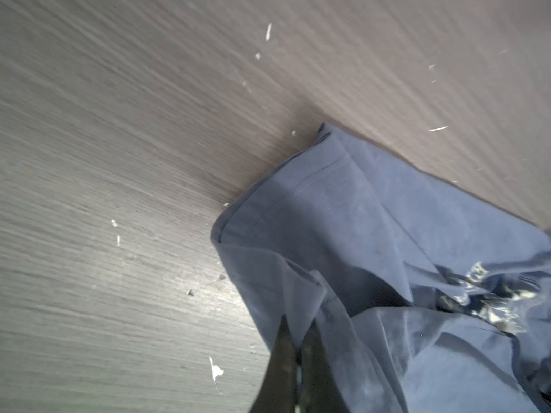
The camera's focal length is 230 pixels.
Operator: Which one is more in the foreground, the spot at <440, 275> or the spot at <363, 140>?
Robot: The spot at <363, 140>
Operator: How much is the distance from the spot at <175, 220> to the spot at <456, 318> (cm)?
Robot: Around 29.4 centimeters
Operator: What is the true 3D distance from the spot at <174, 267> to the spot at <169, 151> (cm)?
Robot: Around 7.5 centimeters
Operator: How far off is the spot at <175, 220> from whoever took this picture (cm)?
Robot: Around 16.5 centimeters
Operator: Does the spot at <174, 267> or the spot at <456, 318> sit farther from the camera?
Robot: The spot at <456, 318>
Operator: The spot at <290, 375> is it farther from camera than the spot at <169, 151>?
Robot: No
